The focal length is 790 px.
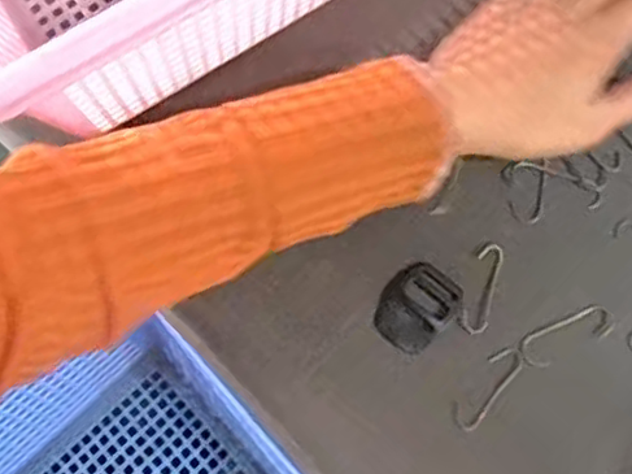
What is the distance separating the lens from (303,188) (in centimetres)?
31.4

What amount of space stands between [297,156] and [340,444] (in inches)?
5.38

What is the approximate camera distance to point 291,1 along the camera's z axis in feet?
1.264

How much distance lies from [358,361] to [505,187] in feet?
0.356

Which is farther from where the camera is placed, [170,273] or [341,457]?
[341,457]

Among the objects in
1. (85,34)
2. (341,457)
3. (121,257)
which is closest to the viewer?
(85,34)

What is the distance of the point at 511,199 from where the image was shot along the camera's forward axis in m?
0.378

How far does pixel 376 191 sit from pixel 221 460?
0.218 meters

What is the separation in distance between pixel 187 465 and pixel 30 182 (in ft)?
0.788

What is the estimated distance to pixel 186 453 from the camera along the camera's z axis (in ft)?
1.543

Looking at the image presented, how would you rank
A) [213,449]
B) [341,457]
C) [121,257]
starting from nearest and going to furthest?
[121,257]
[341,457]
[213,449]

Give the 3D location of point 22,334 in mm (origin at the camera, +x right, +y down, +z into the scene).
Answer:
(-106, 35, 285)

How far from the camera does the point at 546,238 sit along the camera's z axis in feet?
1.224

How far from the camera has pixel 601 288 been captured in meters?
0.367

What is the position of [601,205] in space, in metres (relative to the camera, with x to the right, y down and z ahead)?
(0.135, -0.015, 0.376)

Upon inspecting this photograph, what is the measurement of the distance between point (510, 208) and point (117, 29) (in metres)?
0.205

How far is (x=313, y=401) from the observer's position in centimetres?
36.4

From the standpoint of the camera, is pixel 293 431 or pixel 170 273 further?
pixel 293 431

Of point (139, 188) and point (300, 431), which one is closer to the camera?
point (139, 188)

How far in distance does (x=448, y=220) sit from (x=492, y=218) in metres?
0.021

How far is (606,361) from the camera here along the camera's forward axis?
36.0 cm

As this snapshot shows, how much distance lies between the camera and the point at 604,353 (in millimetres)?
361

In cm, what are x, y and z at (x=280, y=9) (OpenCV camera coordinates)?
(-1.7, -11.3, 38.5)
